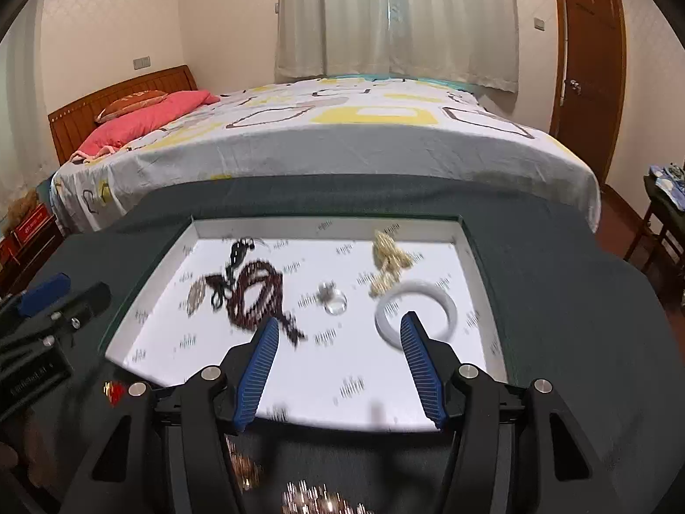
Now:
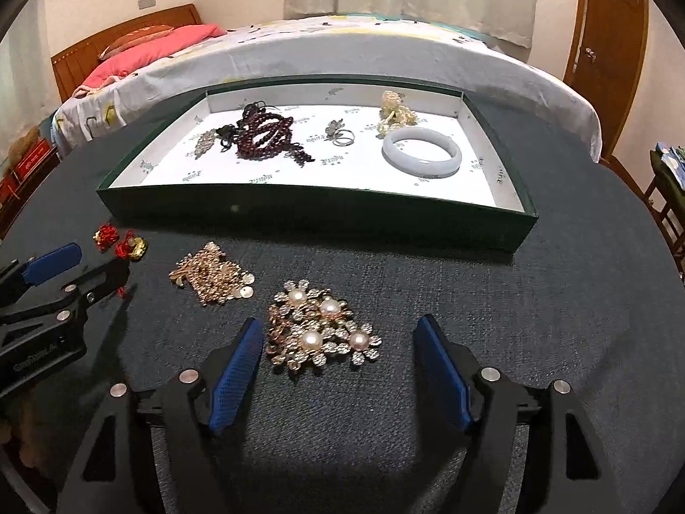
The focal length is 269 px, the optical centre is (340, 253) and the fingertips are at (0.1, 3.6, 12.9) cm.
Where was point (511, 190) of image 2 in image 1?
[503, 367]
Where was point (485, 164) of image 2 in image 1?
[481, 321]
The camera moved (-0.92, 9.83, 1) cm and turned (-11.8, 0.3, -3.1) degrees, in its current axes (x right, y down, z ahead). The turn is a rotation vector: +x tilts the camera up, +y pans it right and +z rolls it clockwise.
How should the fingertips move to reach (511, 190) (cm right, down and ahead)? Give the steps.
Match in image 1: (503, 367)
Lens distortion: too large to triangulate
Depth by eye ≈ 15.3 cm
Right of the camera ≈ 11.8 cm
Down from the camera ≈ -4.3 cm
Offset = (right, down, depth) − fingertips = (11.8, -4.3, 15.3) − (0.1, 3.6, 12.9) = (11.7, -7.9, 2.4) cm
Would closing now pinch that exact spot? no
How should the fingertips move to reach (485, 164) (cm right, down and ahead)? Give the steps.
Match in image 1: (481, 321)
Lens distortion: too large to triangulate
Depth by eye ≈ 19.6 cm
Right of the camera ≈ 12.4 cm
Down from the camera ≈ -7.7 cm
Offset = (right, down, depth) − fingertips = (12.4, -7.7, 19.6) − (0.1, 3.6, 12.9) = (12.3, -11.3, 6.7) cm
Would closing now pinch that exact spot? no
